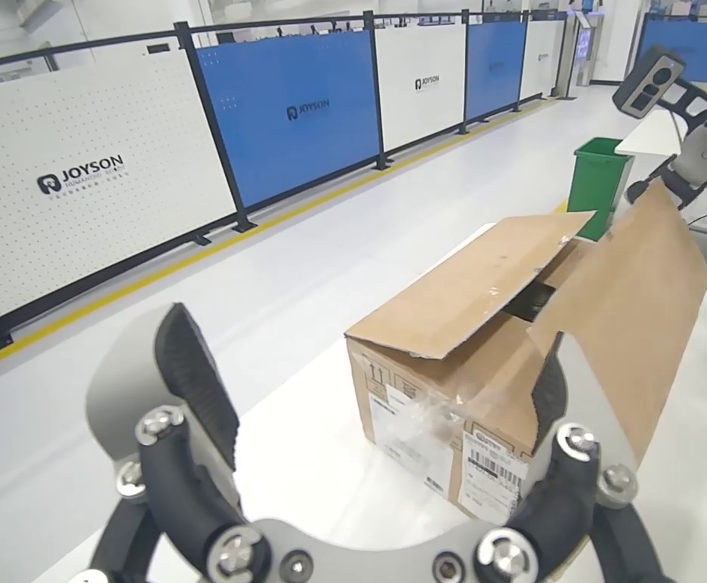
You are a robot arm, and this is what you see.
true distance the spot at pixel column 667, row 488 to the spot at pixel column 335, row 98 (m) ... 2.99
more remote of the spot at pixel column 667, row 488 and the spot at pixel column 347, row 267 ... spot at pixel column 347, row 267
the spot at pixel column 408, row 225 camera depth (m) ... 2.30
